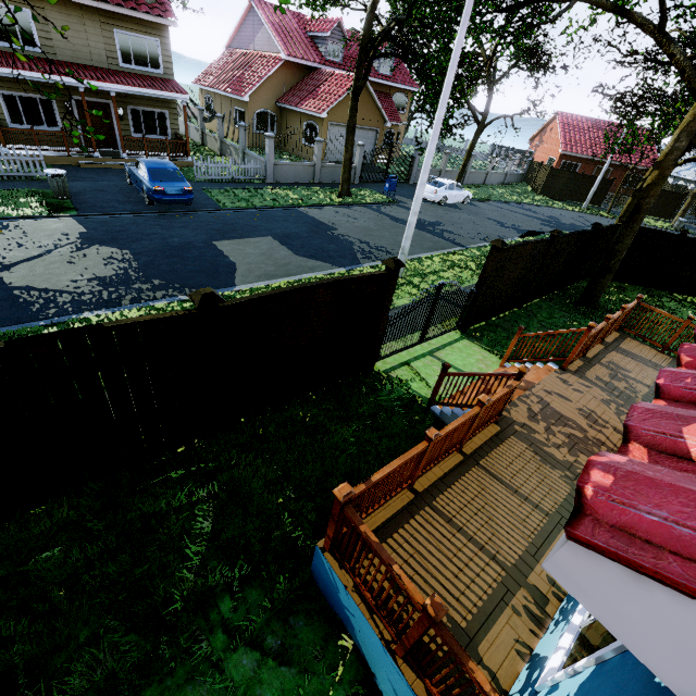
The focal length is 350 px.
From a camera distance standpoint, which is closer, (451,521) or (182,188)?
(451,521)

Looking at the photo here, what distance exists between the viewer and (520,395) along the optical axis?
259 inches

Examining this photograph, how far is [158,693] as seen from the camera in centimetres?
325

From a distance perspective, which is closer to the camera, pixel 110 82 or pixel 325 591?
pixel 325 591

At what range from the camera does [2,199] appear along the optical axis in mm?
12164

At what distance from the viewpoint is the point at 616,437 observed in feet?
19.7

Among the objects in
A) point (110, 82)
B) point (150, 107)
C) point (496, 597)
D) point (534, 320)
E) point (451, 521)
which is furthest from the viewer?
point (150, 107)

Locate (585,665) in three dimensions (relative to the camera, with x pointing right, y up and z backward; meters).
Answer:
(1.49, -1.99, -2.18)

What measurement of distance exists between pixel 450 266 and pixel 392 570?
42.0ft

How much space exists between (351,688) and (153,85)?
23428 mm

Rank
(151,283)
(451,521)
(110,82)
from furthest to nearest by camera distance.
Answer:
1. (110,82)
2. (151,283)
3. (451,521)

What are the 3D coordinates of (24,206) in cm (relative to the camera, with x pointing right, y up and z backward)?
(-1138, 499, -1224)

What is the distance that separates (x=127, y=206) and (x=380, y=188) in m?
16.0

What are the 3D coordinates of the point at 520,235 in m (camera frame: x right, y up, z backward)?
(10.18, 6.65, -20.55)

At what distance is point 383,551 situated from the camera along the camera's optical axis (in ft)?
9.67

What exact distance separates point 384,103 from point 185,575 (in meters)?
39.2

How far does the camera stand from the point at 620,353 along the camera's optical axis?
847 cm

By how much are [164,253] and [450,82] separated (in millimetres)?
9599

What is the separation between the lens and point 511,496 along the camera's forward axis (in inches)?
185

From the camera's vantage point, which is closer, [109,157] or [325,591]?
[325,591]

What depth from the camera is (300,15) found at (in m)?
29.7

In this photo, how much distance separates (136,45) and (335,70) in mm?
17057

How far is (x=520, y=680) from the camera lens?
3059mm
